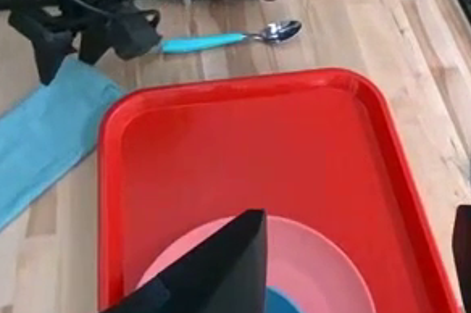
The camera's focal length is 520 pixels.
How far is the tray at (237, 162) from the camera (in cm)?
57.2
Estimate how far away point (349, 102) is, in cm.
69.1
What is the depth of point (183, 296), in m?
0.067
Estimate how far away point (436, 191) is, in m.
0.631
